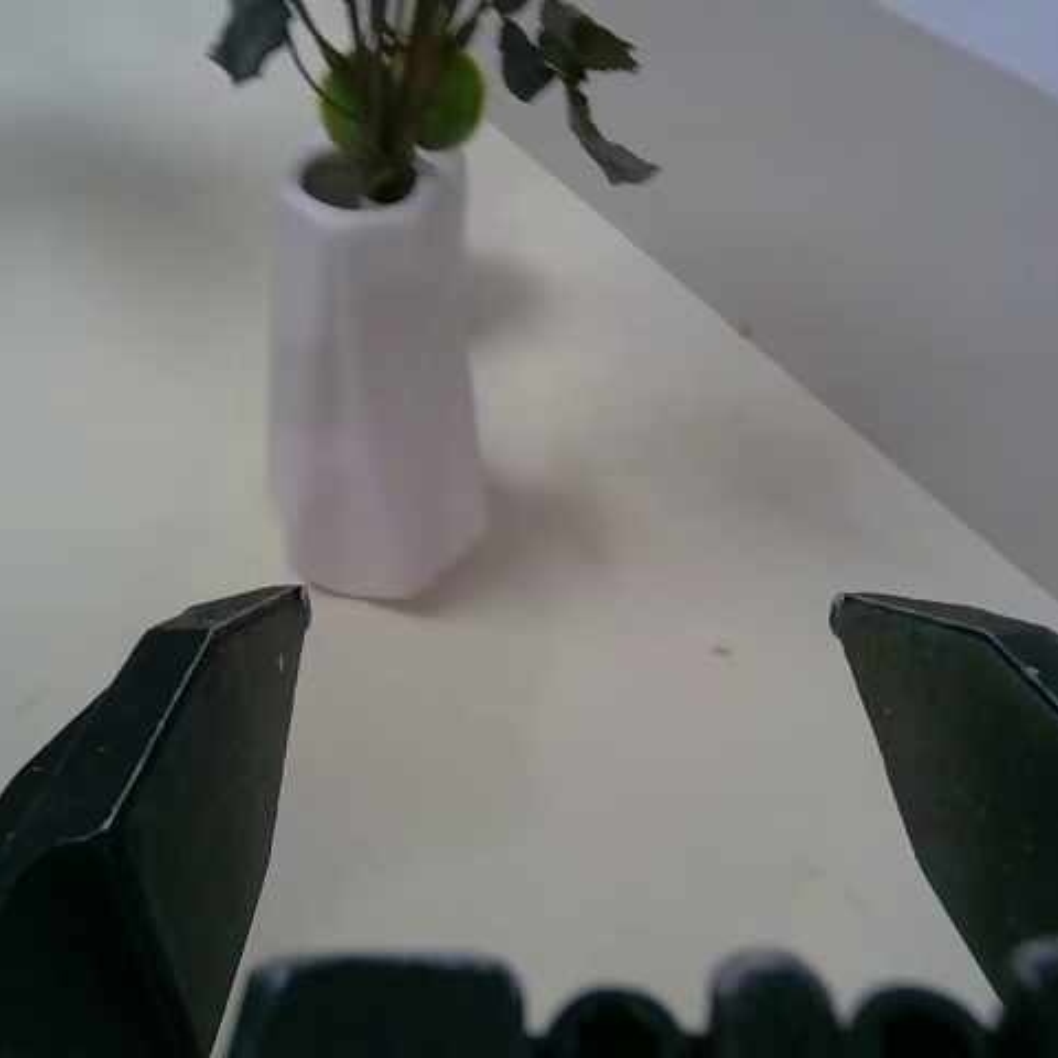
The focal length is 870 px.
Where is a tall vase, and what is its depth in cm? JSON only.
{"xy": [373, 446], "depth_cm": 26.2}
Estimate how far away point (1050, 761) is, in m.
0.07
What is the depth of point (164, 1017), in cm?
6.4
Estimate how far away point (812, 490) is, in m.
0.38
